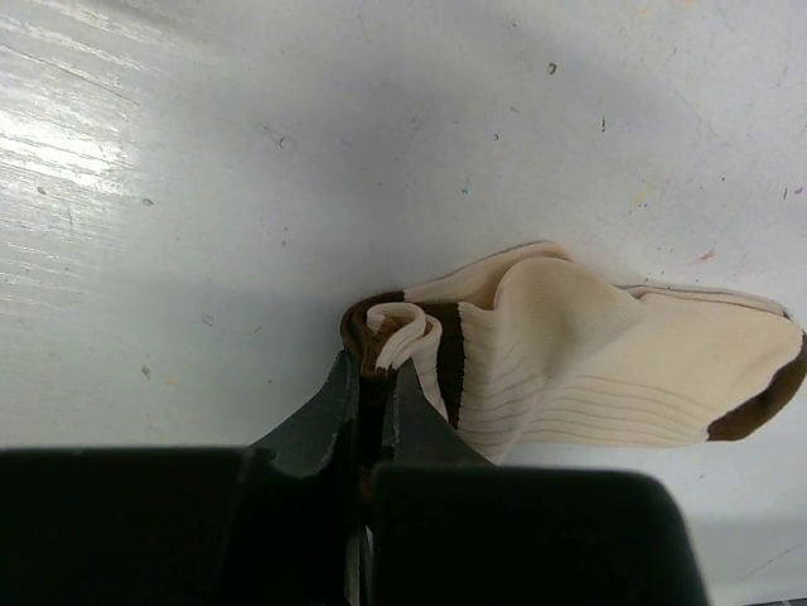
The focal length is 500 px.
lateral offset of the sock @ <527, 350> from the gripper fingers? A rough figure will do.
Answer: 5 centimeters to the right
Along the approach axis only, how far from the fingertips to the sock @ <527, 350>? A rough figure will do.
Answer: 2 centimeters
